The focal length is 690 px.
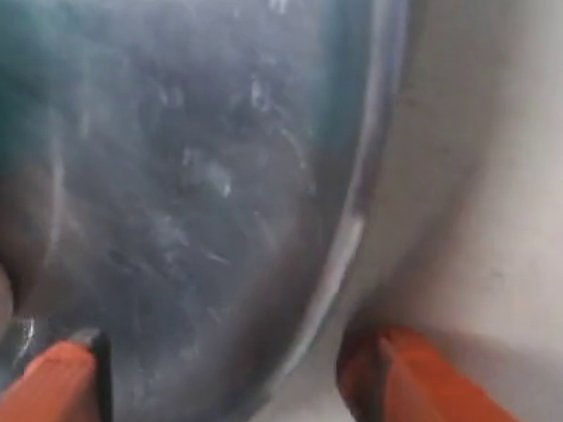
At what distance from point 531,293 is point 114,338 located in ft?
0.292

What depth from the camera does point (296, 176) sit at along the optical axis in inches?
4.52

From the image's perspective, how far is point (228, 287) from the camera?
132 mm

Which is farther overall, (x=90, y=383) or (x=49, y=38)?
(x=49, y=38)

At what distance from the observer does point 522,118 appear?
10.3cm

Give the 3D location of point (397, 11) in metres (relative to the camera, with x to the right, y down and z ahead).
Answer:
(0.016, -0.028, 0.097)

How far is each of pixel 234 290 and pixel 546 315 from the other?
5.4 centimetres

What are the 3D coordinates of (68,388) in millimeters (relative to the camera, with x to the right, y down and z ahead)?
(-29, 24, 92)

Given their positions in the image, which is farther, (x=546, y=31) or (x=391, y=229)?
(x=391, y=229)

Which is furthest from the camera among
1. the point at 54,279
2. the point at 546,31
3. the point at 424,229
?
the point at 54,279

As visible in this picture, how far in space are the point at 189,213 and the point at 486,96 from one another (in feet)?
0.187

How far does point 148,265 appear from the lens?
0.464 feet

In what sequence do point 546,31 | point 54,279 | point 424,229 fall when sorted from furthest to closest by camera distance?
point 54,279 > point 424,229 > point 546,31

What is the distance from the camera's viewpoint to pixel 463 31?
0.101 m

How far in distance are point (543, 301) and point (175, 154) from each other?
67 millimetres

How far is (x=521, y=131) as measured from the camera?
104 millimetres

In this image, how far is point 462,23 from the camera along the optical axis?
101 mm

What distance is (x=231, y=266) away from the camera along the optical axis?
0.130 m

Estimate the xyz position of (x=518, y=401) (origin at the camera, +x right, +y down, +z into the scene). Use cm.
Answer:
(4.1, 3.3, 12.5)

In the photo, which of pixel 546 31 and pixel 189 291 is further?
pixel 189 291

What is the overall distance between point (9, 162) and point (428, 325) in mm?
95

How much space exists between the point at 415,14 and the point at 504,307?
5.1cm

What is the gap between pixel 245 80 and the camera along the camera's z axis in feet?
0.369
